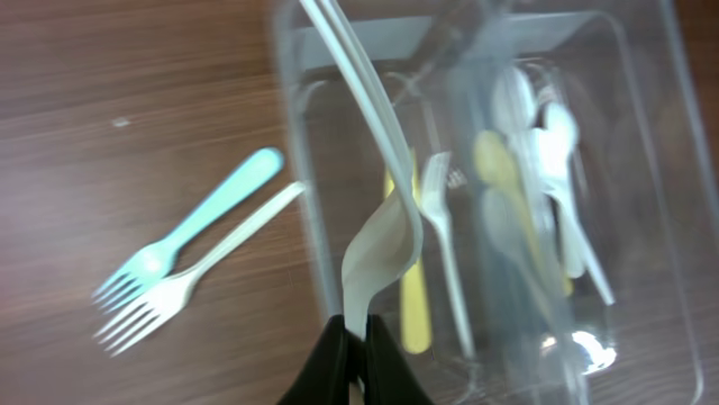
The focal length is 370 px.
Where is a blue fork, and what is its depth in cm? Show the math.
Pixel: (146, 268)
Edges: (101, 307), (278, 152)
Size in the image = √((278 − 101)² + (307 − 152)²) = 235 px
Actual size ≈ 17.0 cm
Depth = focal length × actual size ÷ size in the image = 370 × 17.0 ÷ 235 = 26.8 cm
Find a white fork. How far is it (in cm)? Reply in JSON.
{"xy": [161, 303], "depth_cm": 26.4}
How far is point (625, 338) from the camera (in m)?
0.326
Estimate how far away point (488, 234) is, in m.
0.313
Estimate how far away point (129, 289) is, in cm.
26.1
